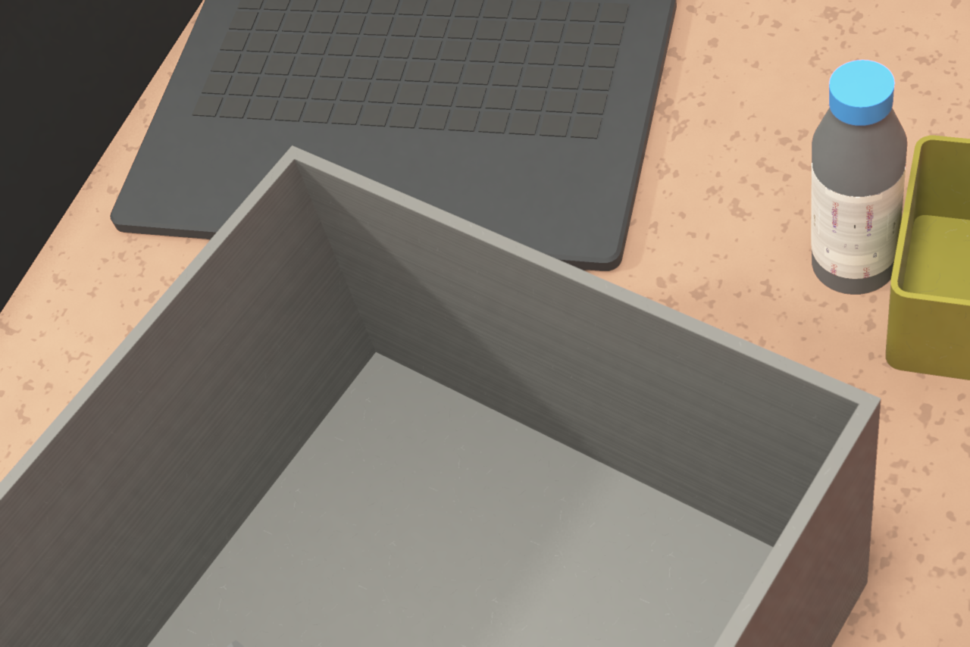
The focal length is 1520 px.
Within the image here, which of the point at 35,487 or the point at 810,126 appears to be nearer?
the point at 35,487

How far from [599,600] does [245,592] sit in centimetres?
18.2

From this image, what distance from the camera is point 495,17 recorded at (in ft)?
3.188

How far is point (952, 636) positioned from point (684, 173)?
31.3 cm

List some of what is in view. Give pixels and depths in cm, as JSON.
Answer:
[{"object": "laptop", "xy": [414, 112], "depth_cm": 93.7}]

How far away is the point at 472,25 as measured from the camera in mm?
971

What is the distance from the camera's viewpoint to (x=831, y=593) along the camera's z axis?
66.3 cm

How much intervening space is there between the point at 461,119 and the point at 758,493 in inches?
13.01

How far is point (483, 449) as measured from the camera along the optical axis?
0.805 m

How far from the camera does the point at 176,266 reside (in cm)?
91.8

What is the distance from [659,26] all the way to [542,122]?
101 mm

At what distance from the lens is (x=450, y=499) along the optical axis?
0.791m

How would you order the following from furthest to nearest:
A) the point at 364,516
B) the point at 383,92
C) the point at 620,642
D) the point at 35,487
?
the point at 383,92 → the point at 364,516 → the point at 620,642 → the point at 35,487

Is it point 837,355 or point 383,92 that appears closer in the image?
point 837,355

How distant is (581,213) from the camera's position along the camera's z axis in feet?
2.859

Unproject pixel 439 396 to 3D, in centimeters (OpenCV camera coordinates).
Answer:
(-2.5, 4.0, 82.9)

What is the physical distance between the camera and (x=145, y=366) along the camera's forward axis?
2.243 ft

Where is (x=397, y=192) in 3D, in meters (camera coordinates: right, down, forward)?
(-0.040, -0.060, 0.694)
